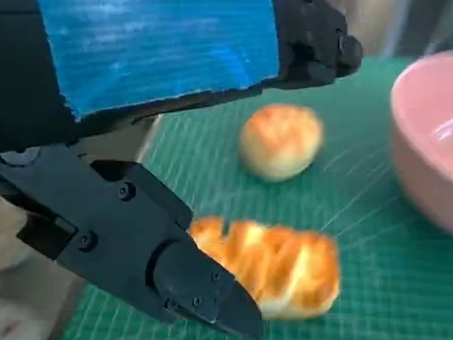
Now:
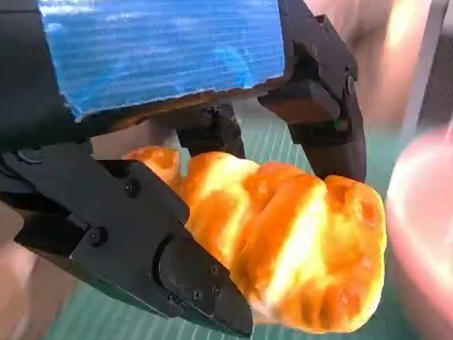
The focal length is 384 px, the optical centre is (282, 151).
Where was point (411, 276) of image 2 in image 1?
[414, 151]
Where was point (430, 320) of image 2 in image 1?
[425, 183]
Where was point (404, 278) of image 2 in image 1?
[407, 154]
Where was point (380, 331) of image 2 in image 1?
[379, 204]
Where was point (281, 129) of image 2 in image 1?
hidden
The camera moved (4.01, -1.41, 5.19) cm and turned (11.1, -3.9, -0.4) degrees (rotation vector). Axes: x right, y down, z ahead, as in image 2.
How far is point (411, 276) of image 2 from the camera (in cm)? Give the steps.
Same point in image 1: (414, 151)
Lens distortion: small
Corrected for the turn = (414, 151) rotated by (-11.1, 3.9, 0.4) degrees = (447, 228)
Shift in y = 228 - 276 = -48 px
Pixels from centre = 228 - 151 = 77 px
Depth = (focal length * move down - pixels from centre * move ahead) / shift = (384 * (-1.41) - 77 * 5.19) / (-48) = (-541.44 - 399.63) / (-48) = -941.07 / (-48) = 19.6 cm
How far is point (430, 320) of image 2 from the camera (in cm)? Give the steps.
Same point in image 1: (425, 183)
Lens distortion: small
Corrected for the turn = (425, 183) rotated by (-11.1, 3.9, 0.4) degrees = (461, 263)
Shift in y = 263 - 320 = -57 px
Pixels from centre = 263 - 151 = 112 px
Depth = (focal length * move down - pixels from centre * move ahead) / shift = (384 * (-1.41) - 112 * 5.19) / (-57) = (-541.44 - 581.28) / (-57) = -1122.72 / (-57) = 19.7 cm
